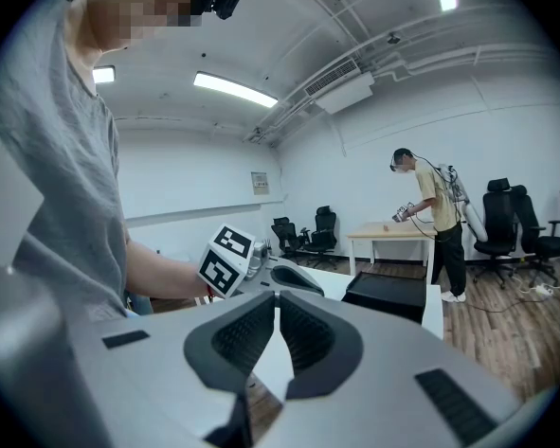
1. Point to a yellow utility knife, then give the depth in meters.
I'd need a view that shows the yellow utility knife, and this one doesn't.
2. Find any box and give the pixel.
<386, 297>
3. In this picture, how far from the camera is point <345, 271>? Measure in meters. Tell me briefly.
2.21 m or so.
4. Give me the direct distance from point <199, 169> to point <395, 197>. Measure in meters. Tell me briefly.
Around 3.35 m.
